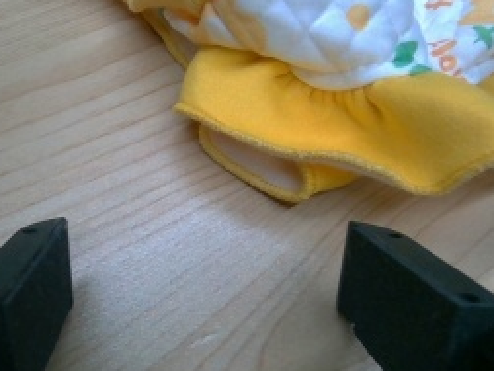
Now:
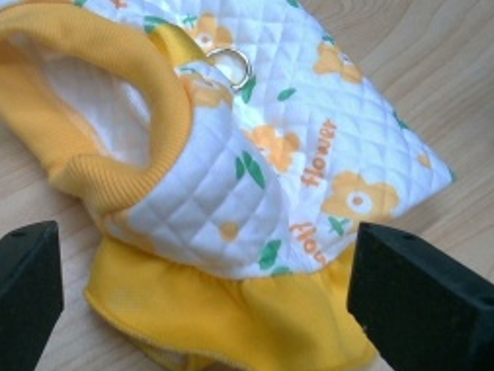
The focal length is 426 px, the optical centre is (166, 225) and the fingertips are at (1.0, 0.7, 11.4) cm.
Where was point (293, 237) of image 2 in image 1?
[428, 50]
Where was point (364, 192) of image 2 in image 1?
out of view
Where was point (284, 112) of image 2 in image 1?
out of view
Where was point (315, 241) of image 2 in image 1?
[454, 56]
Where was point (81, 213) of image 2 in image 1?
[162, 51]
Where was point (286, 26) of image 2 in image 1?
out of view
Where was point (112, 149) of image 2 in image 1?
out of view
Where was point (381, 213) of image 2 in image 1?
out of view
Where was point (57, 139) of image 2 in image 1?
out of view
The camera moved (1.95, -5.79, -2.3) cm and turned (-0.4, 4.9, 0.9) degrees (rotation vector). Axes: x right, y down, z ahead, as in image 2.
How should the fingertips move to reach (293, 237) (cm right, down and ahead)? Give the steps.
Same point in image 1: (428, 50)
Lens distortion: small
Without the rotation = (428, 50) rotated by (0.4, -4.9, -0.9) degrees = (378, 51)
Disparity in y = 51 − 237 = -186 px
Pixels from centre = 51 − 225 = -174 px
Depth = (focal length × move down − pixels from centre × move ahead) ÷ disparity = (426 × (-5.79) − (-174) × (-2.3)) ÷ (-186) = (-2466.54 − 400.2) ÷ (-186) = -2866.74 ÷ (-186) = 15.4 cm
Right of the camera = (x − centre x) × depth ÷ focal length = (293 − 166) × 15.4 ÷ 426 = 4.6 cm
Down from the camera = (y − centre y) × depth ÷ focal length = (237 − 225) × 15.4 ÷ 426 = 0.4 cm
From the fingertips = (right, down, depth) − fingertips = (4.6, 0.4, 15.4) − (1.0, 0.7, 11.4) = (3.6, -0.3, 4.0) cm
Between the fingers? no
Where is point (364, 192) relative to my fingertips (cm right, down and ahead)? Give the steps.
Same point in image 1: out of view, so can't triangulate
Estimated depth ≈ 15.7 cm
Right of the camera = (x − centre x) × depth ÷ focal length = (364 − 166) × 15.7 ÷ 426 = 7.3 cm
Down from the camera = (y − centre y) × depth ÷ focal length = (192 − 225) × 15.7 ÷ 426 = -1.2 cm
From the fingertips = (right, down, depth) − fingertips = (7.3, -1.2, 15.7) − (1.0, 0.7, 11.4) = (6.3, -1.9, 4.3) cm
Between the fingers? no
